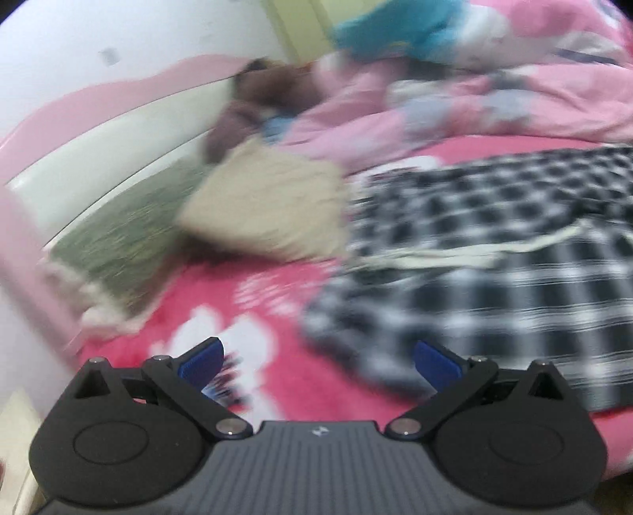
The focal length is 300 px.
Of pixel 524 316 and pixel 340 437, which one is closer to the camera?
pixel 340 437

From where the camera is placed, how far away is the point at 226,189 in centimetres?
46.1

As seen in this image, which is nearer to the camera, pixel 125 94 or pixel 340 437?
pixel 340 437

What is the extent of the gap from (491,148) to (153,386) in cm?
71.0

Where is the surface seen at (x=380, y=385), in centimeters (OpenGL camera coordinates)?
(5.0, -9.6, -22.6)

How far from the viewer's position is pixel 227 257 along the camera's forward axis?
517 millimetres

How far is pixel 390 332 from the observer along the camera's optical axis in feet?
0.849

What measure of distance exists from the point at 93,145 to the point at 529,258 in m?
1.053

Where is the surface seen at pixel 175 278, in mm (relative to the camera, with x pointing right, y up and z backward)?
(-283, -18, -531)

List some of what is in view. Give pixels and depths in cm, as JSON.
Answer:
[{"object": "beige cushion", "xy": [269, 205], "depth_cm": 46.1}, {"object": "green cushion", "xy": [119, 238], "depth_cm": 44.7}, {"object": "pink bed sheet", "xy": [205, 292], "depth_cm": 45.2}]

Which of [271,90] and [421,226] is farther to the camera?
[271,90]

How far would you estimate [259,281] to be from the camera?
42.7 cm

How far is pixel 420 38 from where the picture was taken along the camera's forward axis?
64.2 centimetres

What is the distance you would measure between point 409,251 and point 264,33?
2282mm

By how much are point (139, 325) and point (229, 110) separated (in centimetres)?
81.0

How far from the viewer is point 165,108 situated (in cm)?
86.3

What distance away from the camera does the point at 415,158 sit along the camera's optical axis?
622 mm

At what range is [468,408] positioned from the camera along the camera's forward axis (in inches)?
2.78
